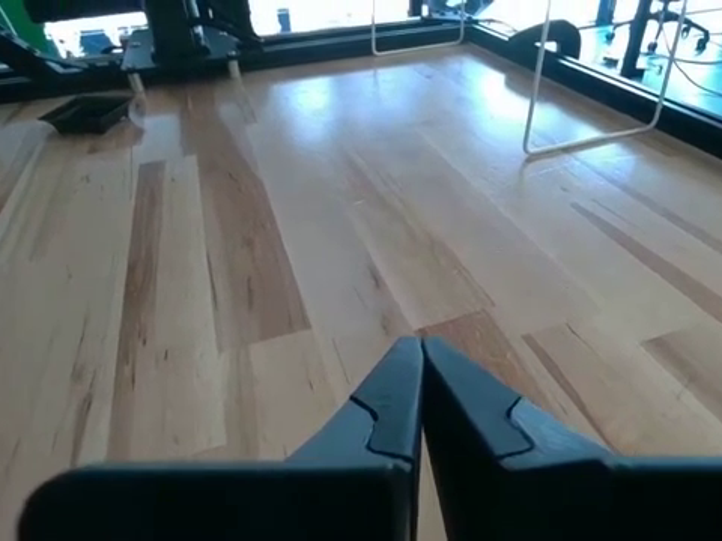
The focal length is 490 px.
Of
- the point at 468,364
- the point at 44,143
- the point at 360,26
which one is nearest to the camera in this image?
the point at 468,364

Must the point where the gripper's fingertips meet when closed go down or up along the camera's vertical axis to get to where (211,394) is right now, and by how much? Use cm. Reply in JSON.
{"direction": "down", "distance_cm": 3.3}

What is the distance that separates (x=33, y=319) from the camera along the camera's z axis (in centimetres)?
25.1

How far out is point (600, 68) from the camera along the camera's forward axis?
1.513 ft

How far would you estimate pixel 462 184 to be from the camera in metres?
0.340

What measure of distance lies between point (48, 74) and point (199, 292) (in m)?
0.426

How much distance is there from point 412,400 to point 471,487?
15 mm

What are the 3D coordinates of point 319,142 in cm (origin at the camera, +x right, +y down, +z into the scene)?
(-3.4, -10.7, 41.0)

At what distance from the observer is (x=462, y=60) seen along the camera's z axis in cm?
58.1

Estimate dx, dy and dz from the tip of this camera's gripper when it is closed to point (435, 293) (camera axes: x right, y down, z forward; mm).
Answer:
(23, -7, 140)

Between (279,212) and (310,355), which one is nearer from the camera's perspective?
(310,355)

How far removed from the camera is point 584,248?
0.892ft

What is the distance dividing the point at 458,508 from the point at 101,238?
0.298 meters

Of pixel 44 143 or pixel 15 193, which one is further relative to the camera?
pixel 44 143

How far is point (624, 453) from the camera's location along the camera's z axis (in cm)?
17.3

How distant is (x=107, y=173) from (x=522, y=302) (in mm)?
322

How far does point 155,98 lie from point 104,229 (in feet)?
0.860

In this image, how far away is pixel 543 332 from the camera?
0.728 feet

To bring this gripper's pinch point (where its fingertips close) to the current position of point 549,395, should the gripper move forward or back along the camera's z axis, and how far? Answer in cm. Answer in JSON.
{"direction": "forward", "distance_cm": 8.6}

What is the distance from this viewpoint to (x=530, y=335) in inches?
8.73

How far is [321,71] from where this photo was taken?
1.869 feet

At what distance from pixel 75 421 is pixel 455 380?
18.1 cm

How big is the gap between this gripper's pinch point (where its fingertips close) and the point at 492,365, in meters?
0.111

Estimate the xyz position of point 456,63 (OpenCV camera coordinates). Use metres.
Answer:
(0.113, -0.242, 0.571)

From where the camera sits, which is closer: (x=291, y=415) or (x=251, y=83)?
(x=291, y=415)

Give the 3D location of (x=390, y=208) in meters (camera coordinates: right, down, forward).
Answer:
(0.020, -0.040, 0.319)

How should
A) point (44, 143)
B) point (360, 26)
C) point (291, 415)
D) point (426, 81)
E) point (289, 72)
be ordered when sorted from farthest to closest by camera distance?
point (360, 26) > point (289, 72) > point (426, 81) > point (44, 143) > point (291, 415)
